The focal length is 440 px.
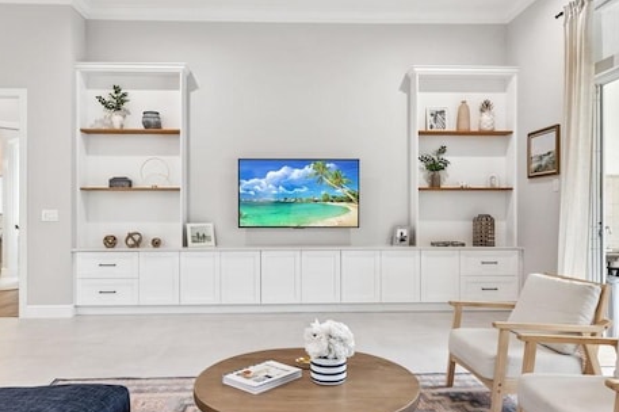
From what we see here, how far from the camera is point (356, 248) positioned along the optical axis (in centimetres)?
477

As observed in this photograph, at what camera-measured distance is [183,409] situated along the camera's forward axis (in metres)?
2.32

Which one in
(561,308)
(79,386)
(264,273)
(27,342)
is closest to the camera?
(79,386)

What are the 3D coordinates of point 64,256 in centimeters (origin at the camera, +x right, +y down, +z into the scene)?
(-254, 53, 450)

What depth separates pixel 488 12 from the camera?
5.19m

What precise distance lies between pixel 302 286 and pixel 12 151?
234 inches

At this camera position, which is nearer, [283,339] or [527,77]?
[283,339]

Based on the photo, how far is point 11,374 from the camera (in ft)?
9.44

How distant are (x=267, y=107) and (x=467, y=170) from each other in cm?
244

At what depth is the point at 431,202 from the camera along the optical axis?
17.1 ft

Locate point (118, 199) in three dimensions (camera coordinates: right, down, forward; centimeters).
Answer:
(-216, -7, 494)

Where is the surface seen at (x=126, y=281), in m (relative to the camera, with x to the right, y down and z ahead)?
(-1.92, 0.79, 4.56)

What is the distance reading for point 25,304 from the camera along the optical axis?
4.44 meters

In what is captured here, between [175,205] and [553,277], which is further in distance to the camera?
[175,205]

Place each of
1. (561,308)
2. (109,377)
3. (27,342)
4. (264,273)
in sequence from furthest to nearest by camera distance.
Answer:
1. (264,273)
2. (27,342)
3. (109,377)
4. (561,308)

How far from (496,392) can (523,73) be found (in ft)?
12.6

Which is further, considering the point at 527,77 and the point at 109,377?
the point at 527,77

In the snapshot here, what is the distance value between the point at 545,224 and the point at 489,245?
0.67 meters

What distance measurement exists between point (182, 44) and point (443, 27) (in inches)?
119

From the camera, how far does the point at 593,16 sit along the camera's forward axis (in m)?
3.73

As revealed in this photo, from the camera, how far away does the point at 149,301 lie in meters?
4.58

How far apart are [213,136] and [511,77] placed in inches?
135

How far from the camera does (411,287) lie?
4.76 m
